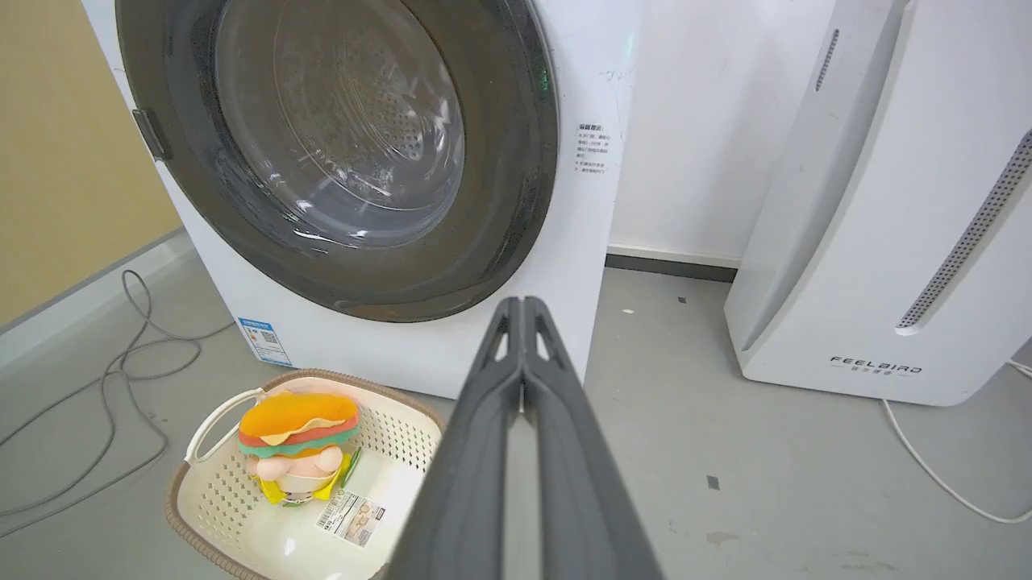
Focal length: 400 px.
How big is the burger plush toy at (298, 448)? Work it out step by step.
Real size ≈ 15.0 cm
Endpoints: (298, 393), (298, 503)
Size in pixels = 503 - 393 = 110 px
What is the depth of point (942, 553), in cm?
49.1
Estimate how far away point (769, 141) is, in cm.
77.2
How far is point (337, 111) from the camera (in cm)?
45.8
